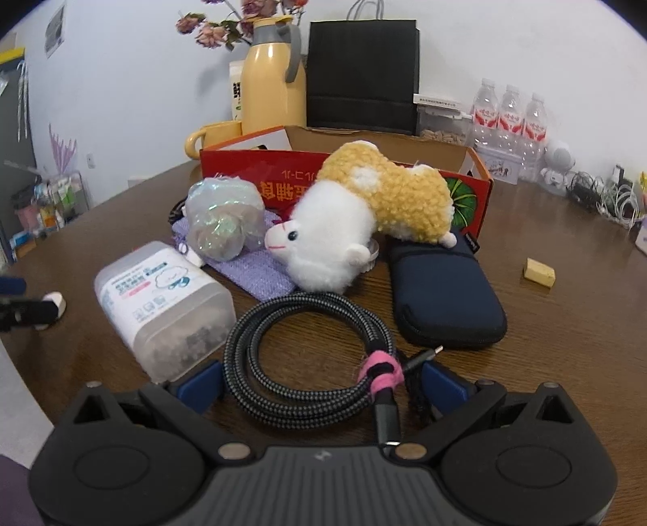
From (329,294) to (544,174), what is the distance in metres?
0.70

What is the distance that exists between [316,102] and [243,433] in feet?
2.28

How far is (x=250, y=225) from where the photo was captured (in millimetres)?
216

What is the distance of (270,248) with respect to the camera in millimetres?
186

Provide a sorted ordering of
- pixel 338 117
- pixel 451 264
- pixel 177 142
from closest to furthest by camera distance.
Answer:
pixel 451 264 → pixel 338 117 → pixel 177 142

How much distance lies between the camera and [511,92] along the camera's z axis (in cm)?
47.7

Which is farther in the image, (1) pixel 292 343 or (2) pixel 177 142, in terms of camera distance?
(2) pixel 177 142

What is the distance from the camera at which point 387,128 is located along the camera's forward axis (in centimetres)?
57.6

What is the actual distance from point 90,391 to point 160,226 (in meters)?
0.30

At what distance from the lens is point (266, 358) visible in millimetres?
168

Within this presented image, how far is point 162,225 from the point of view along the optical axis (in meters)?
0.32

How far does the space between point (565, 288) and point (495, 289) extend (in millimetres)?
95

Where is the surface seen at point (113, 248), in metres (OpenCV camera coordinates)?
(-0.239, -0.049, 0.277)

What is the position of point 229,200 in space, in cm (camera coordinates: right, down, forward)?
(-6.8, -6.5, 20.1)

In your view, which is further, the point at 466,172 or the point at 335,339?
the point at 466,172

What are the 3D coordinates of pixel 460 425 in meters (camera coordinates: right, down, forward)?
(0.034, 0.034, 0.065)

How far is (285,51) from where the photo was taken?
448 millimetres

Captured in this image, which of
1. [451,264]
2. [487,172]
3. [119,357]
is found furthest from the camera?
[487,172]

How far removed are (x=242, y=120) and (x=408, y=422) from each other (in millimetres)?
638

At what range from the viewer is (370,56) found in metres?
0.49

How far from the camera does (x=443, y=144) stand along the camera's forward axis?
0.42m

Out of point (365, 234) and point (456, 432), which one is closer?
point (456, 432)

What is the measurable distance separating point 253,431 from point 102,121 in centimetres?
161.8
